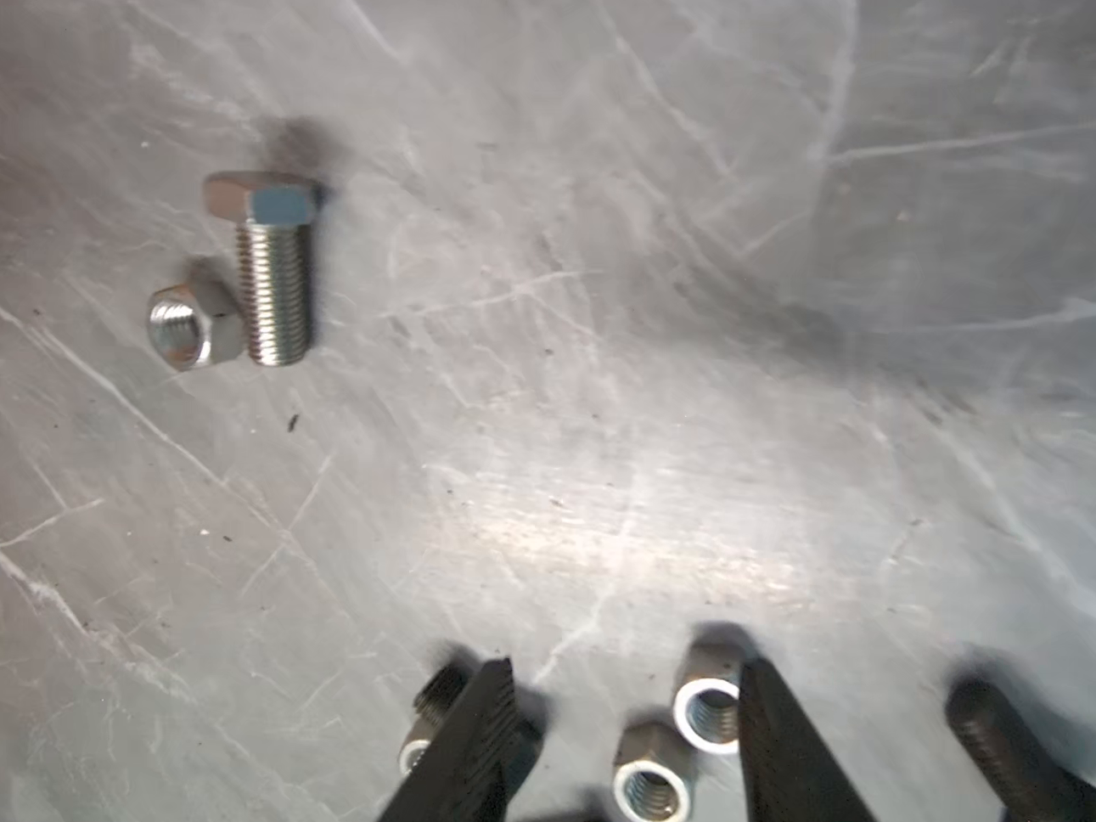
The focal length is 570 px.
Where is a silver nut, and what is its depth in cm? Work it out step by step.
Position in the image: (652, 780)
Endpoints: (614, 772), (693, 779)
Span in the image = sqrt((693 - 614)**2 + (779 - 772)**2) = 79 px
Physical span ~ 2.3 cm
Depth = focal length * physical span / span in the image = 570 * 2.3 / 79 = 16.6 cm
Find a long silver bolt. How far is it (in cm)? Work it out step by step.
Position in the image: (272, 204)
Endpoints: (262, 171), (262, 364)
Span in the image = 364 - 171 = 193 px
Physical span ~ 5.1 cm
Depth = focal length * physical span / span in the image = 570 * 5.1 / 193 = 15.1 cm
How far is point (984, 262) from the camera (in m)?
0.130
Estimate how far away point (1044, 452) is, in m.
0.135
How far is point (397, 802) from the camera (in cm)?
6.6
